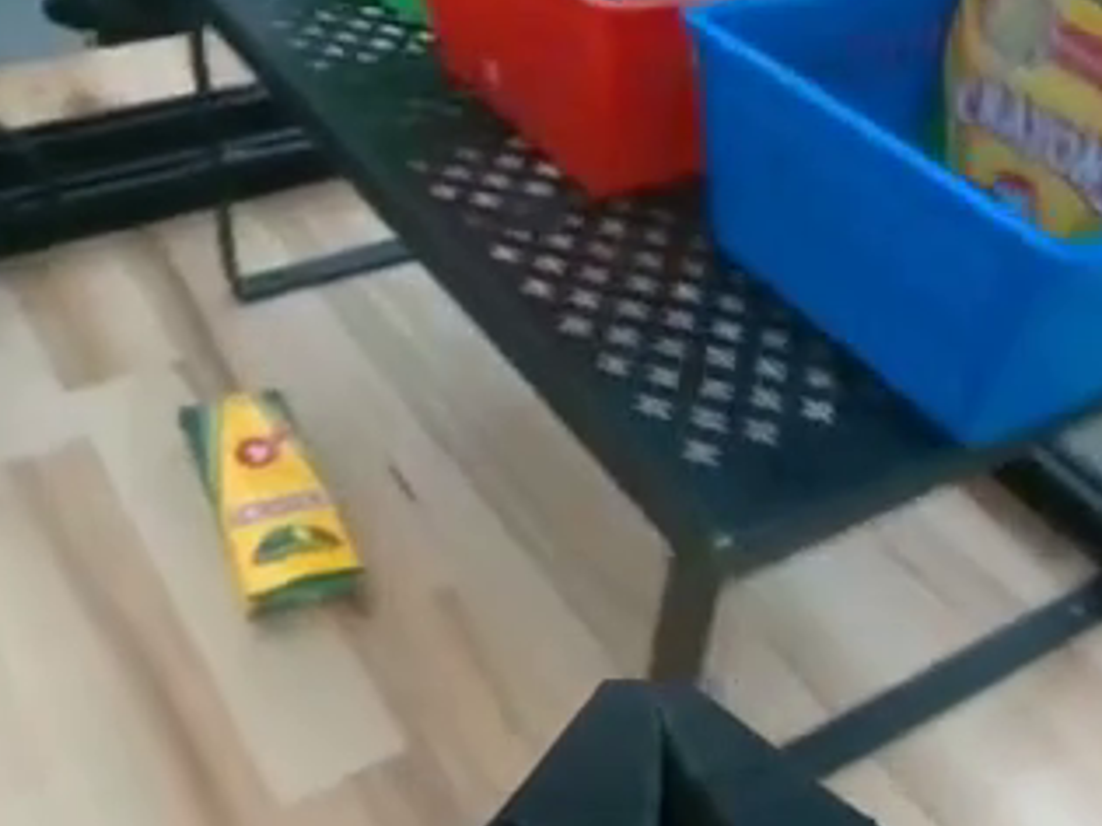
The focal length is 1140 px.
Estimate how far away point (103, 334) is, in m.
0.46
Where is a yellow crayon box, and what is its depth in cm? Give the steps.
Location: (292, 547)
Opposite edges: (217, 518), (320, 481)
Size in pixels = sqrt((320 - 217)^2 + (518 - 481)^2) = 109 px
Actual size ≈ 3.6 cm
Depth = focal length * actual size / size in pixels = 1140 * 3.6 / 109 = 37.7 cm
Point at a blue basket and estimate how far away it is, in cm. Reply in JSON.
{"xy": [1012, 320], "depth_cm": 20.3}
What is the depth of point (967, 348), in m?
0.22
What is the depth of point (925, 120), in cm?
30.1
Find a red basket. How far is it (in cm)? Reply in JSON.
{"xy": [571, 57], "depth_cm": 26.6}
